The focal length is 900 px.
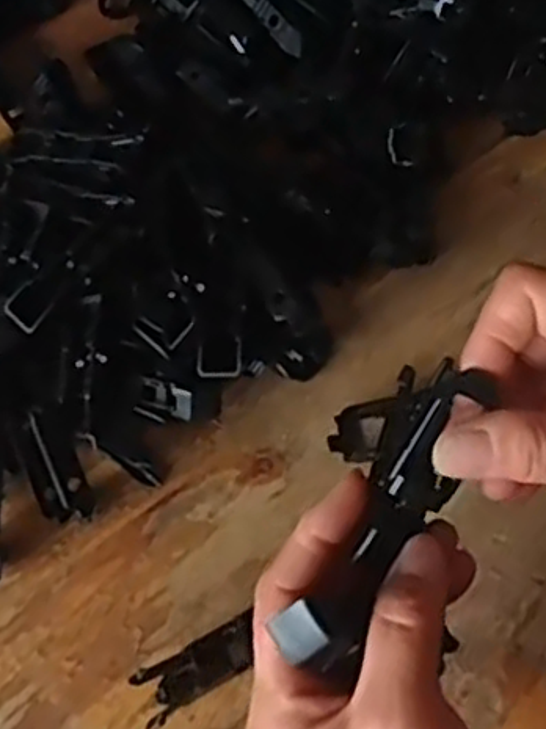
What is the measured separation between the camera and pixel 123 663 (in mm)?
369

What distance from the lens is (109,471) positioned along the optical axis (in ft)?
1.322

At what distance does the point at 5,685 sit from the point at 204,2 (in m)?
0.344

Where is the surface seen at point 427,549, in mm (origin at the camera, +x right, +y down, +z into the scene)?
(48, 56, 288)

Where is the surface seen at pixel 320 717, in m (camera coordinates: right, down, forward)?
(0.015, 0.097, 0.273)

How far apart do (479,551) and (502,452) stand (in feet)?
0.379

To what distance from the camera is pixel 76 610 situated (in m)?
0.381

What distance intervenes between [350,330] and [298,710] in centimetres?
19.0

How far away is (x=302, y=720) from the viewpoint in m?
0.273

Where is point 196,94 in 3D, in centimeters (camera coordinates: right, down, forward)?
(-4.1, -14.5, 47.0)

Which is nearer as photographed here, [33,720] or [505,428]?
[505,428]

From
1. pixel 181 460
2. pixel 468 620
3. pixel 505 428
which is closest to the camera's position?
pixel 505 428

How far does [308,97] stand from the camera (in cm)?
44.1

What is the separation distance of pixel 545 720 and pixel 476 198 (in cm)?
23.6

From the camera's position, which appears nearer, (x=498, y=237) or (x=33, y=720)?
(x=33, y=720)

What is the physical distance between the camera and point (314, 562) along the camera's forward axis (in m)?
0.290

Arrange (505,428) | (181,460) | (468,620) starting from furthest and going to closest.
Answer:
(181,460) → (468,620) → (505,428)

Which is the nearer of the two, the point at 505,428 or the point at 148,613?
the point at 505,428

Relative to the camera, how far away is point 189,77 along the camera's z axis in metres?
0.474

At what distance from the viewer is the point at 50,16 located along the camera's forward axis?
0.528 m

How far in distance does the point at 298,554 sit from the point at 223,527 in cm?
10.0

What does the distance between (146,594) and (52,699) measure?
0.047 meters

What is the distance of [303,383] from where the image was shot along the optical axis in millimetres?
411
